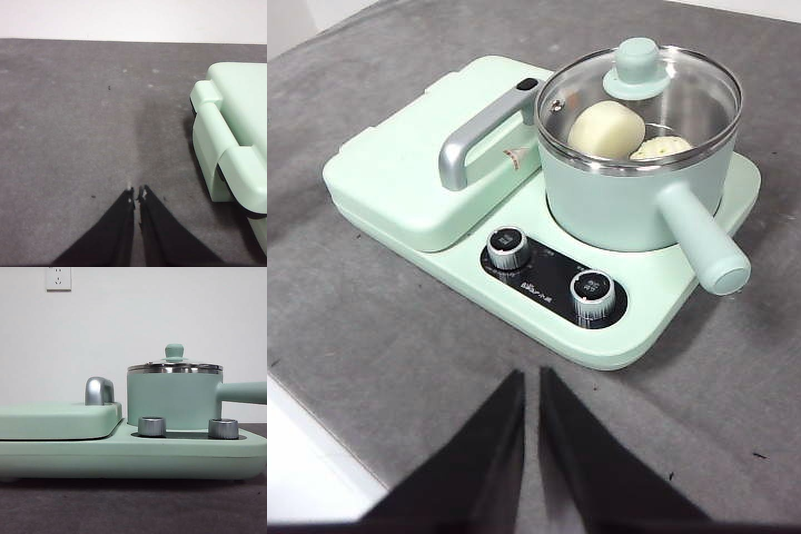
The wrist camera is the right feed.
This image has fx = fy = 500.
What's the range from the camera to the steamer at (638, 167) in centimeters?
34.5cm
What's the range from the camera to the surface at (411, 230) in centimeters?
42.1cm
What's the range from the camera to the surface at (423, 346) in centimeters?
44.0cm
